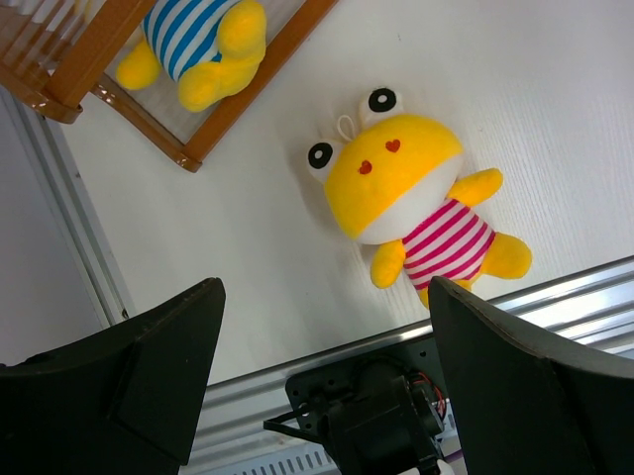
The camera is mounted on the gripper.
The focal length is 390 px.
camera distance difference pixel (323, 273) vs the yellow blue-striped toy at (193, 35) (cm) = 11.6
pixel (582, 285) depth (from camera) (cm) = 39.0
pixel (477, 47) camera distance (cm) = 36.2
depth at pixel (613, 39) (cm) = 35.5
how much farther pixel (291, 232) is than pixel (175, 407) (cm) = 29.3
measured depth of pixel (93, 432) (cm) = 6.8
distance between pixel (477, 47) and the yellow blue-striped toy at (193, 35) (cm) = 25.6
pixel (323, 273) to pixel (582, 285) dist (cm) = 26.5
